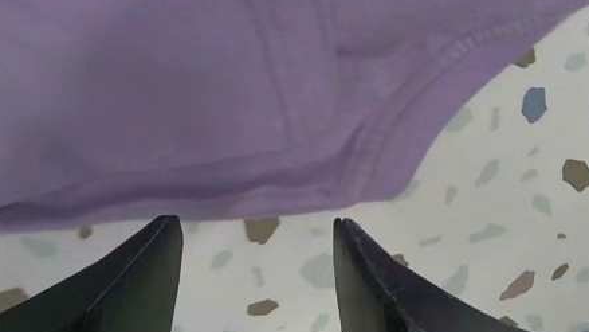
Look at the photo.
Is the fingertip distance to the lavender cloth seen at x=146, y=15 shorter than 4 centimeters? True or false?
False
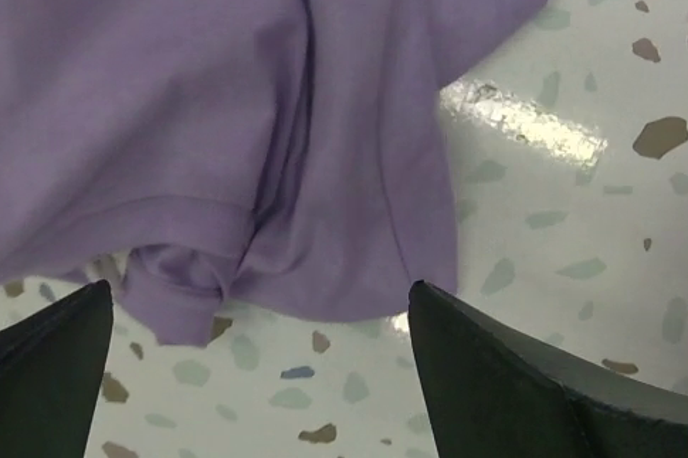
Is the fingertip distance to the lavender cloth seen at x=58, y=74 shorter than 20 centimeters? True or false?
True
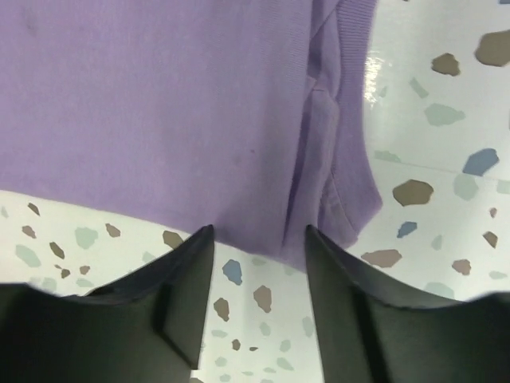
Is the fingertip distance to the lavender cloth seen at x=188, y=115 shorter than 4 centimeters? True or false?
False
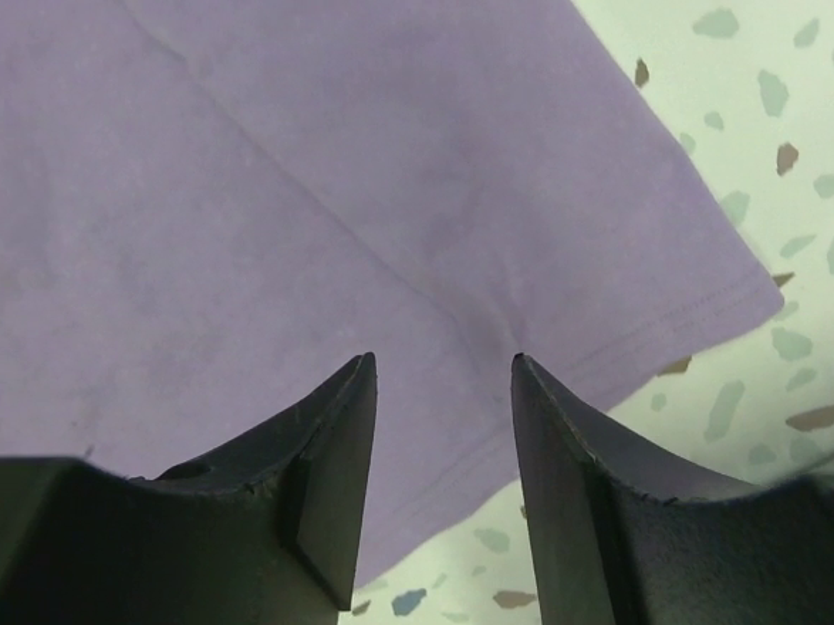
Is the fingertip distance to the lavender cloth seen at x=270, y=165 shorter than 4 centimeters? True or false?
False
